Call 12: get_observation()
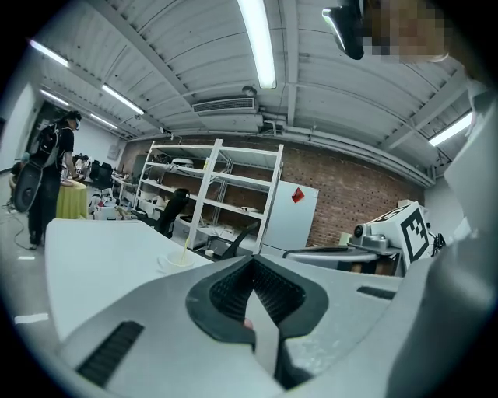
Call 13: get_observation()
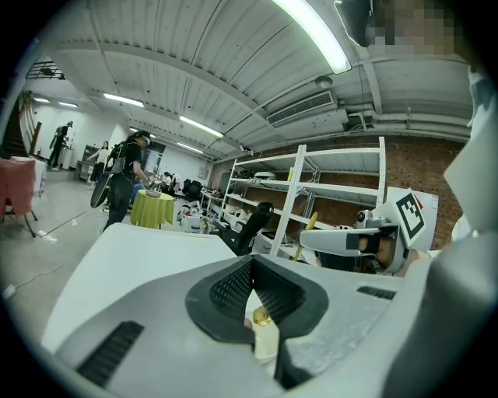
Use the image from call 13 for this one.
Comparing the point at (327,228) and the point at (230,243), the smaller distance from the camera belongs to the point at (327,228).
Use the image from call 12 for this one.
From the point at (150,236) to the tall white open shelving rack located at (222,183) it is 5.9 ft.
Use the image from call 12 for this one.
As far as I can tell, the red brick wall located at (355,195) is 5.8 ft from the camera.
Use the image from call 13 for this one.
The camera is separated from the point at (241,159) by 14.2 ft.
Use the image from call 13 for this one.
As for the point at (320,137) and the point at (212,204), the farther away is the point at (212,204).
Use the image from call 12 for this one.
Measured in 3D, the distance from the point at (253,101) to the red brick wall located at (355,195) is 7.9 ft.
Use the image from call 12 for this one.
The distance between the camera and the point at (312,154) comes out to 6.7 ft.
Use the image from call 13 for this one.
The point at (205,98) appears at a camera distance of 6.8 ft.
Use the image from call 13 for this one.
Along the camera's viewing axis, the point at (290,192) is 5.0 ft out.
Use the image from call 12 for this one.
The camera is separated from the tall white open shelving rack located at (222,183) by 7.5 ft.
